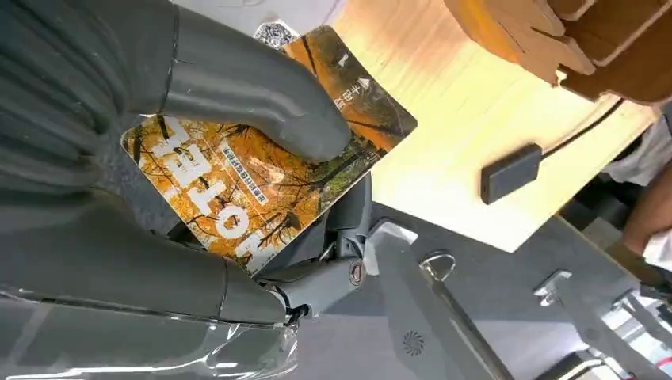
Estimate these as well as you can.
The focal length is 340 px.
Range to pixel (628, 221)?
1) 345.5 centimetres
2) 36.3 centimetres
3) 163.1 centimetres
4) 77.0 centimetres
4
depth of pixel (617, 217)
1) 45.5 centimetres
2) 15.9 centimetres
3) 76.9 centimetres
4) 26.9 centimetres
3
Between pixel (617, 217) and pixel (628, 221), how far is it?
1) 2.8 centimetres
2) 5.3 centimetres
1
